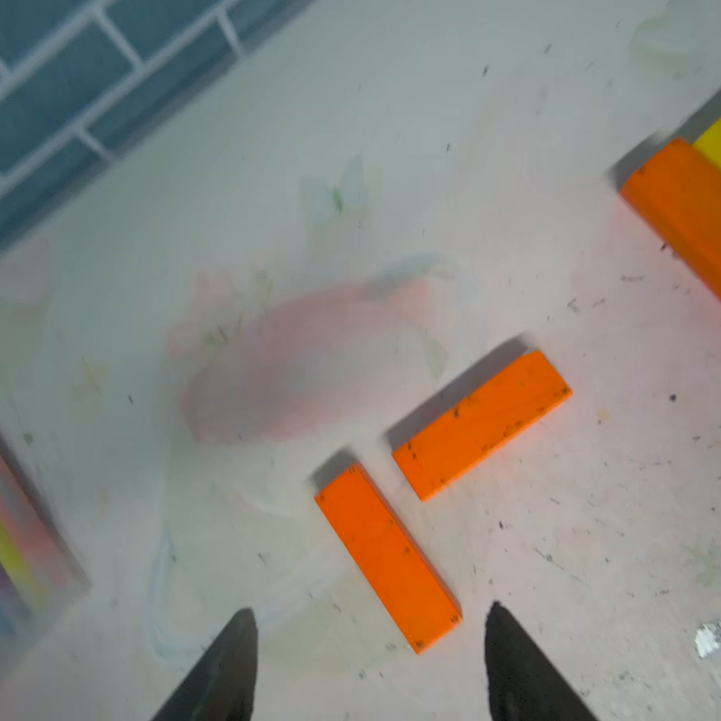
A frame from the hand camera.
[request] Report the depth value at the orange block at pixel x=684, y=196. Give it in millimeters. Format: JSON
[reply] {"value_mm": 189}
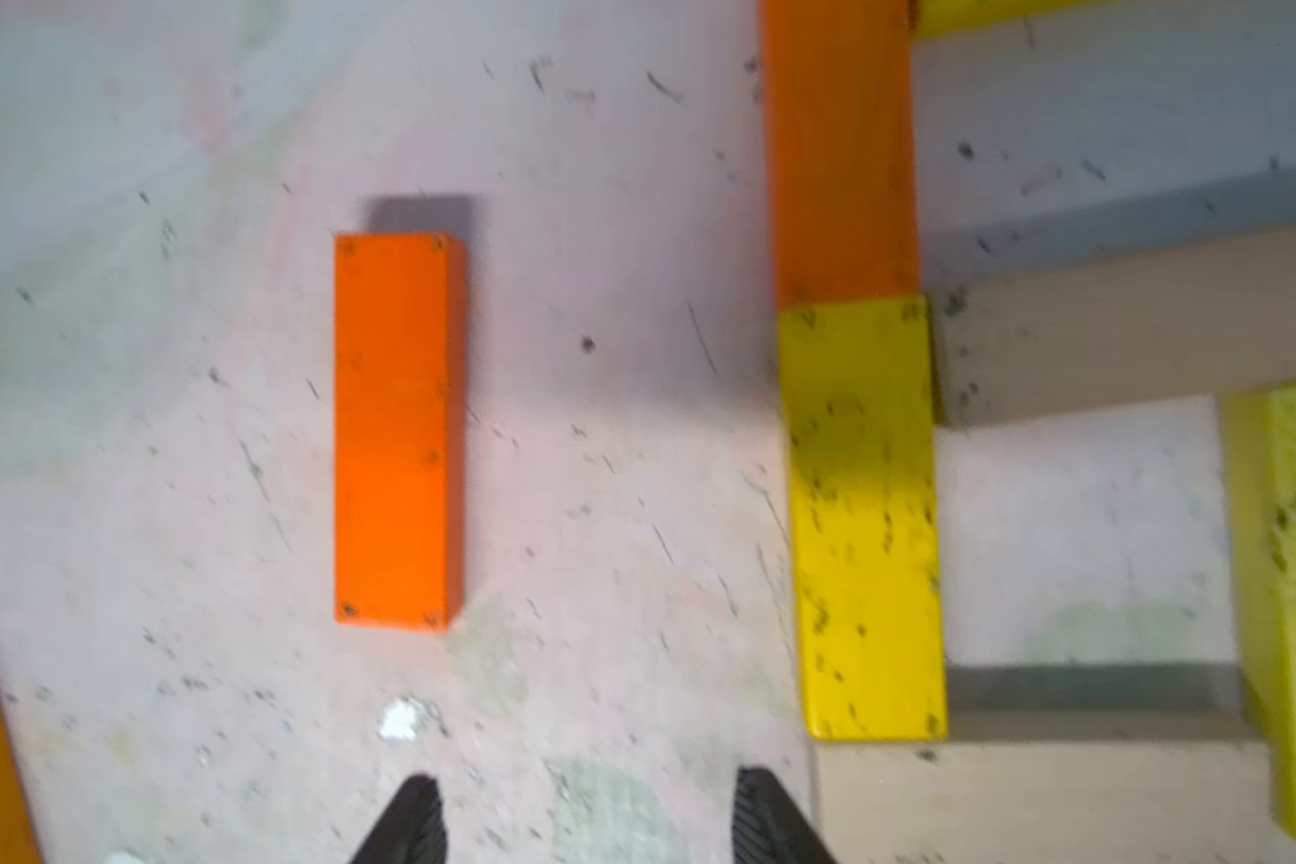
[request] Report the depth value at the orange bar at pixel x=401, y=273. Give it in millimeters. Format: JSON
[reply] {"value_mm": 164}
